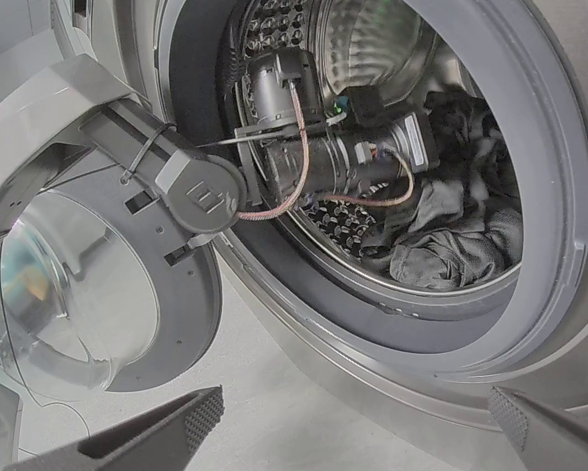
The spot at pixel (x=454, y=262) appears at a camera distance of 237 millimetres.
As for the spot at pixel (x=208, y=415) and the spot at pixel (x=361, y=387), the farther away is the spot at pixel (x=361, y=387).
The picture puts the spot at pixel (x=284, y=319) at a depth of 386 millimetres.
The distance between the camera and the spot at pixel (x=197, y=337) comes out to 406 millimetres.
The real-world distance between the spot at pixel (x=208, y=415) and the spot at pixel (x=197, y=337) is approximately 344 millimetres.
